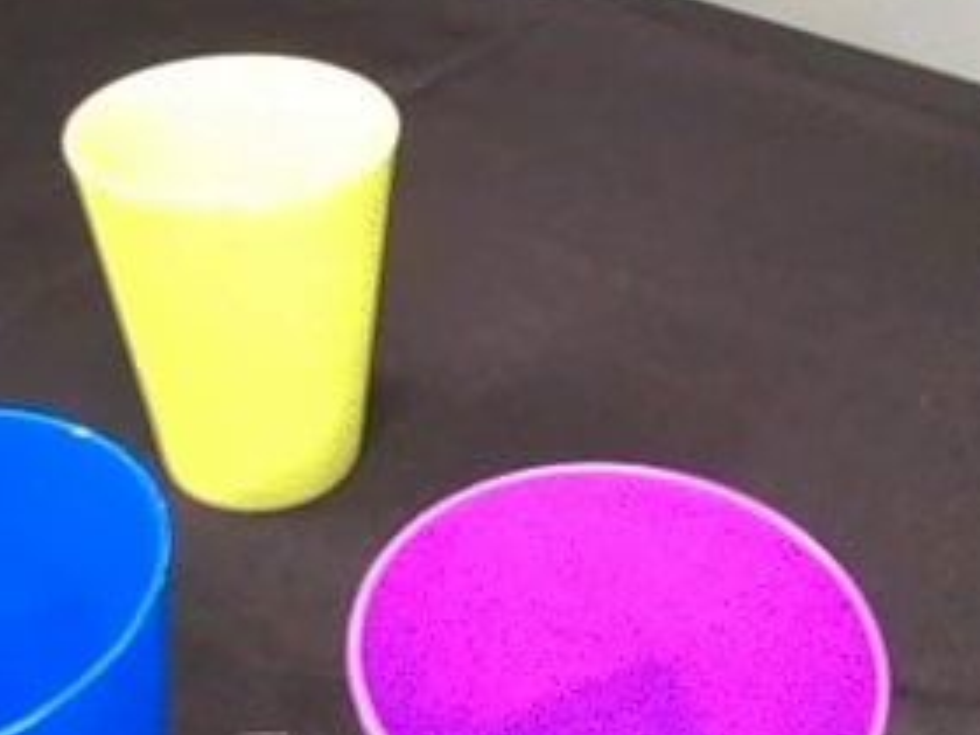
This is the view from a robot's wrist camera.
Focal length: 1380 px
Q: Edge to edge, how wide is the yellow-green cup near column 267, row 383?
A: 5.3 centimetres
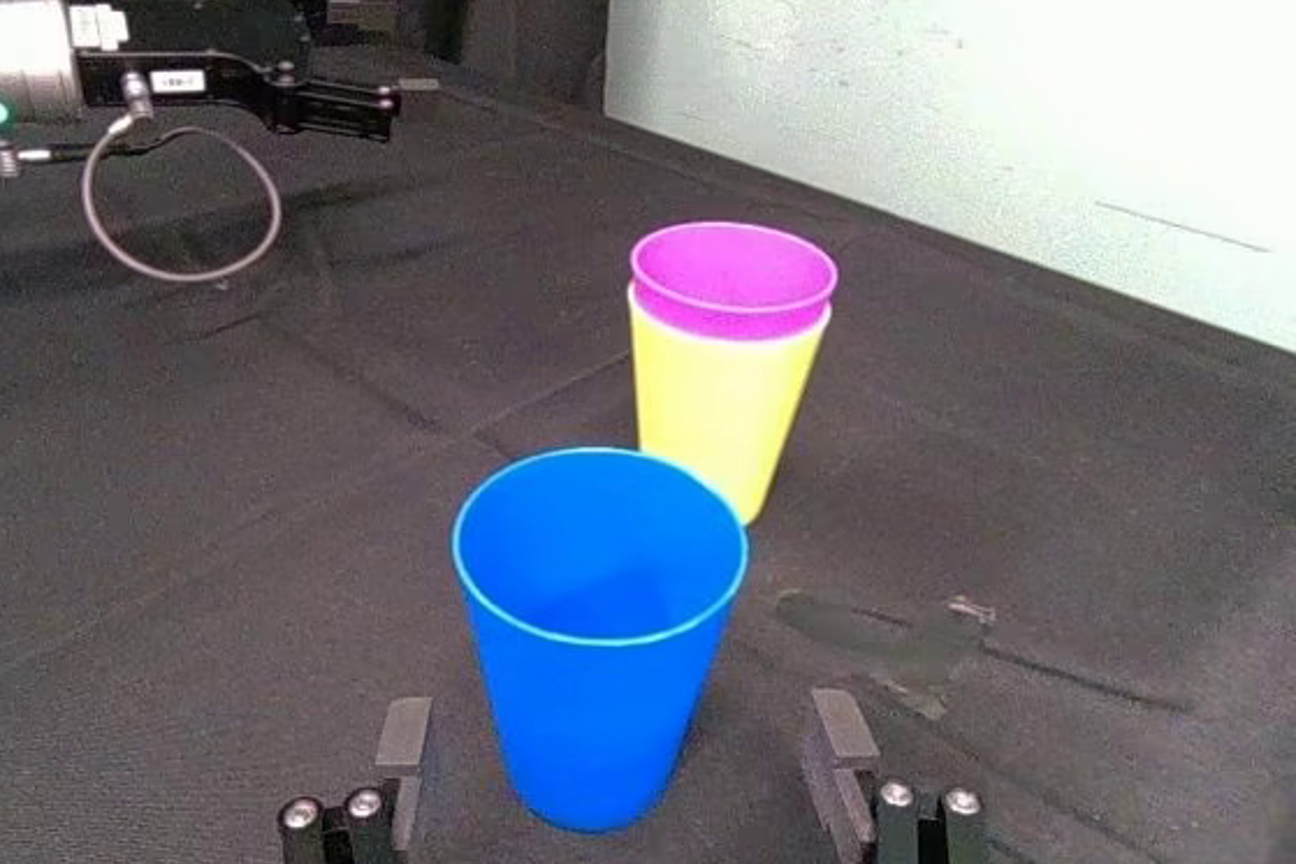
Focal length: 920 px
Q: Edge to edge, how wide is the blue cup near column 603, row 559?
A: 5.5 centimetres
